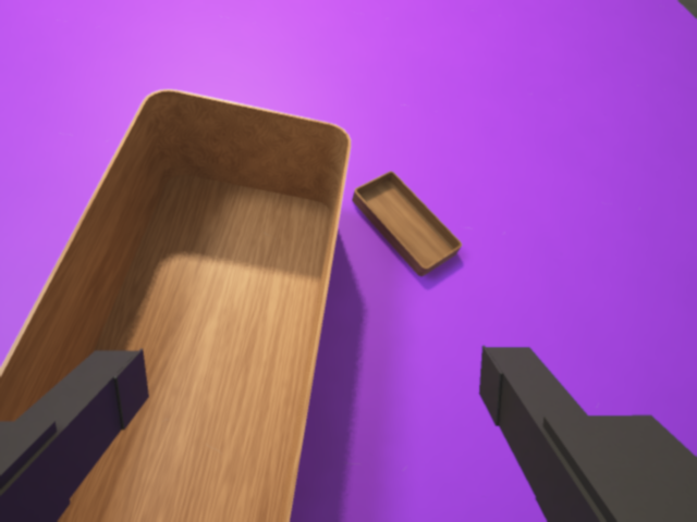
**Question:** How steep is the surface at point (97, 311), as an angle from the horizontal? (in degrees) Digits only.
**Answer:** 90

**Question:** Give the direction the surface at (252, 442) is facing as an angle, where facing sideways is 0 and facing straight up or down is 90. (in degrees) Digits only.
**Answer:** 90

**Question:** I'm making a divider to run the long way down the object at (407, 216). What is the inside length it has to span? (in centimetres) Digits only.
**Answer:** 9.7

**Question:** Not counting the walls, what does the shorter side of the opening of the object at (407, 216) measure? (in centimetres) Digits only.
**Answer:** 4.5

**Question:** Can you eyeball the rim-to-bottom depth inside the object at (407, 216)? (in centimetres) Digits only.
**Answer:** 1.2

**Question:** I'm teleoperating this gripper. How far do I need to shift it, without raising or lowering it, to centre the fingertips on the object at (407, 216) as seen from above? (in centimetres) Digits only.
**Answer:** 23.8

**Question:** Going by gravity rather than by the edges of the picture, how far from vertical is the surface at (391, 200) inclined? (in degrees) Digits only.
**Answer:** 90

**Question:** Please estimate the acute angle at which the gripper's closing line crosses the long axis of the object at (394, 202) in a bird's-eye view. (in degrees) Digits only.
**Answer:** 53

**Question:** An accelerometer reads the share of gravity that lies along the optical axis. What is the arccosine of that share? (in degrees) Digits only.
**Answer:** 33

